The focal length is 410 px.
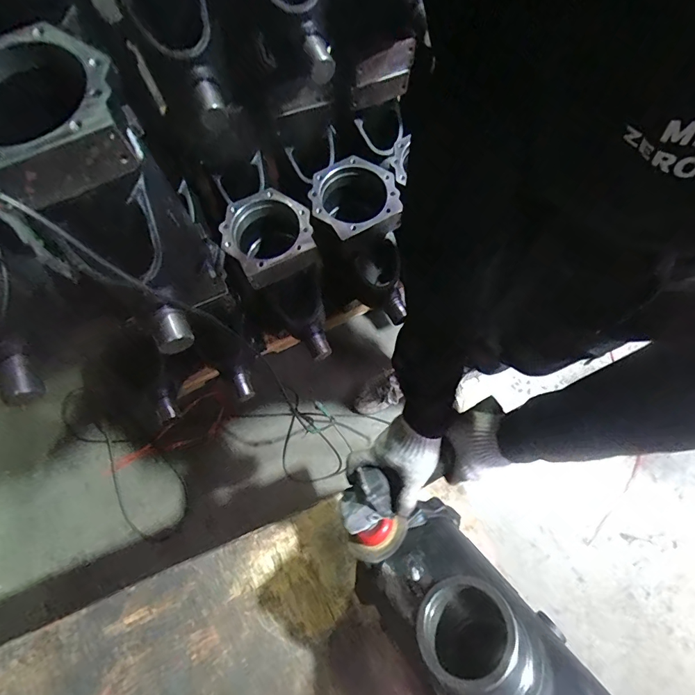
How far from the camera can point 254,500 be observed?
47.17 inches

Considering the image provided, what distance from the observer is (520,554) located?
1143 mm

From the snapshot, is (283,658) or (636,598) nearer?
(283,658)

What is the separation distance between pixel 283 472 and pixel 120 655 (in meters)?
0.60

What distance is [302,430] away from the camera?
4.069 ft

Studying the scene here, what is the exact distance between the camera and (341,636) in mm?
672

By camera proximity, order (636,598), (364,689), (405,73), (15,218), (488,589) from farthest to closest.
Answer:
(636,598), (405,73), (364,689), (15,218), (488,589)

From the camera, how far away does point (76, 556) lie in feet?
3.87

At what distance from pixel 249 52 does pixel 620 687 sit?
1.71 meters

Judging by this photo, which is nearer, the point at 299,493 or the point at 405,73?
the point at 405,73

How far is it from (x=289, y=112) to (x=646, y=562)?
4.965ft

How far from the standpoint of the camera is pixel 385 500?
524 millimetres

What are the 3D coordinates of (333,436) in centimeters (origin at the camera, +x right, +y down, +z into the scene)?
(-4.0, 26.1, 118.6)

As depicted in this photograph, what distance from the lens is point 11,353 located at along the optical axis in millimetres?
567

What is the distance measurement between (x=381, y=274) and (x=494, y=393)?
1.663 ft

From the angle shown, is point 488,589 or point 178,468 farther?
point 178,468

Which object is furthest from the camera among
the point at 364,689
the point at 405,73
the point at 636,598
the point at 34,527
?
the point at 34,527

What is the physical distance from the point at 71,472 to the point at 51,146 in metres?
1.21

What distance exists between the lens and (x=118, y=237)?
550mm

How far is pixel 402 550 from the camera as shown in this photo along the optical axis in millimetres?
567

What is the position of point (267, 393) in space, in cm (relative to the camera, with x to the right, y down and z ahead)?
(-25.1, 14.2, 126.9)

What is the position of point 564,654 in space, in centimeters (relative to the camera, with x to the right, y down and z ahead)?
(23.6, 33.4, 44.1)

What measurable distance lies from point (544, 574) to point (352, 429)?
66.7cm
